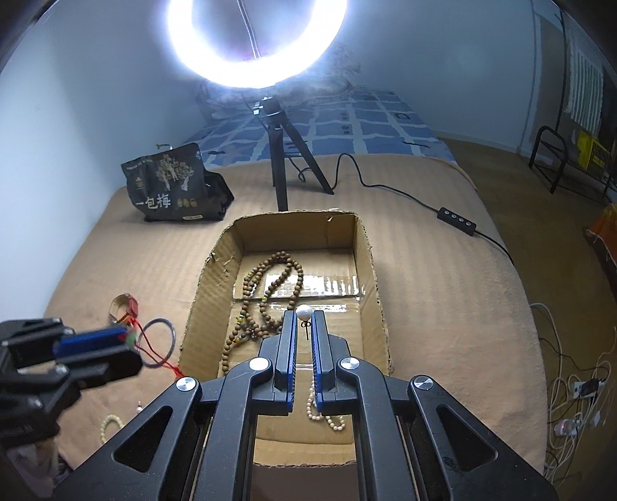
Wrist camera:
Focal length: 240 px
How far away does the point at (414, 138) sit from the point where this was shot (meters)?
The depth is 0.599 meters.

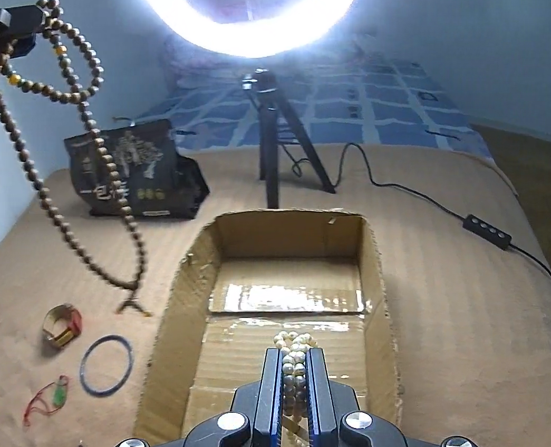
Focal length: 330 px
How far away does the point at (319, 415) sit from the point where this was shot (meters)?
The depth is 0.072 meters.

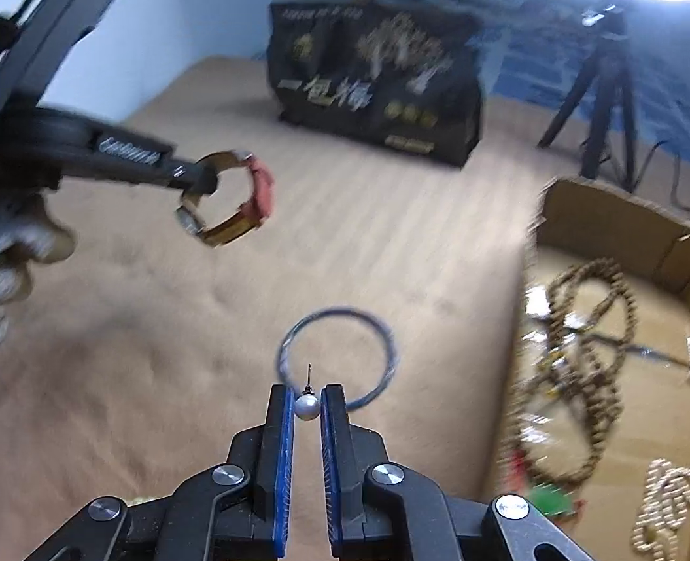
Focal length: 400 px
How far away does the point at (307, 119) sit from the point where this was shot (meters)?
The depth is 0.435 meters.

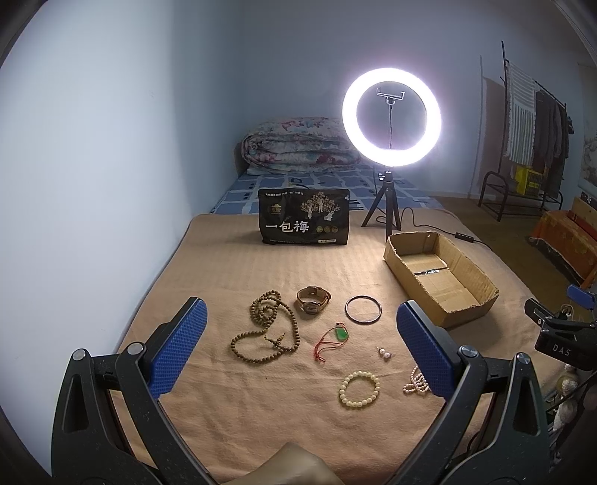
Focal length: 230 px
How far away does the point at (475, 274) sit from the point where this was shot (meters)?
The depth is 0.397 meters.

